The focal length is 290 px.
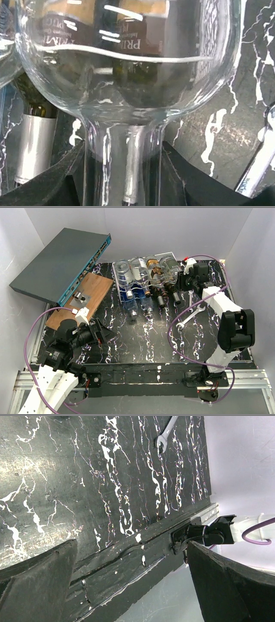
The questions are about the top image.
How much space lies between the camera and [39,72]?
4.38 inches

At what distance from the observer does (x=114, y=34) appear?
9.9 centimetres

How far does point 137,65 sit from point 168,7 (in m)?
0.022

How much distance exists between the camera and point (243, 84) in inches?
10.80

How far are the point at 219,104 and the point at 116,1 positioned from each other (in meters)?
0.199

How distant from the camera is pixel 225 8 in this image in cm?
11.0

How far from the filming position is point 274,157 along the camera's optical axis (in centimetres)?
26.5

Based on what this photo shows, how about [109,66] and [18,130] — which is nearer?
[109,66]

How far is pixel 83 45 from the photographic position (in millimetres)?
101

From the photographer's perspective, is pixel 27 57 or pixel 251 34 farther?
pixel 251 34

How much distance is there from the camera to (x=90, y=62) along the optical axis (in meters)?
0.102

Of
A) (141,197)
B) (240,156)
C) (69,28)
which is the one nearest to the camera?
(69,28)

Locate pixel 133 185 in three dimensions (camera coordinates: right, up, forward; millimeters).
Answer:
(-2, -34, 120)

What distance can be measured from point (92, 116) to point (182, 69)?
0.039 metres

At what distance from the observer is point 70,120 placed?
0.291 metres

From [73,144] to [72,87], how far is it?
0.191m

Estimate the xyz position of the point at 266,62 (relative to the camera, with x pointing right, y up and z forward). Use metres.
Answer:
(0.118, 0.038, 0.274)

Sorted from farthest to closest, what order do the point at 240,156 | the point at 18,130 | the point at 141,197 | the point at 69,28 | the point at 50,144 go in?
the point at 18,130
the point at 240,156
the point at 50,144
the point at 141,197
the point at 69,28

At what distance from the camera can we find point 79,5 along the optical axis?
0.326 ft

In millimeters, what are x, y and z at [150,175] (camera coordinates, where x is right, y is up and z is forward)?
(5, -31, 123)

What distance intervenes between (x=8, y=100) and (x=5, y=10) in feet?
0.605

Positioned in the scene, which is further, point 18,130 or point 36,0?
point 18,130

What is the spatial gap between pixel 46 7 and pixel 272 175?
0.796 ft
